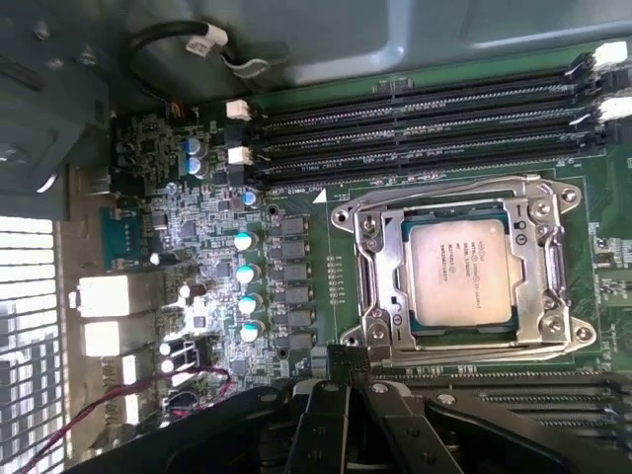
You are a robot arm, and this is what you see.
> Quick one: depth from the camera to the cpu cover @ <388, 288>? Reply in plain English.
The cpu cover @ <388, 288> sits 166 mm from the camera.
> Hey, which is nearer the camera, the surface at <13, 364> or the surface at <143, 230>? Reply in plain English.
Comparing the surface at <13, 364> and the surface at <143, 230>, the smaller distance from the camera belongs to the surface at <13, 364>.
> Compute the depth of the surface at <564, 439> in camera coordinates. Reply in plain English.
The surface at <564, 439> sits 83 mm from the camera.
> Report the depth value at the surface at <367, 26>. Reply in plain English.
Looking through the camera, the surface at <367, 26> is about 145 mm away.
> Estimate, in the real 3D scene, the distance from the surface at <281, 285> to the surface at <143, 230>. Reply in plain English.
The surface at <281, 285> and the surface at <143, 230> are 77 mm apart.
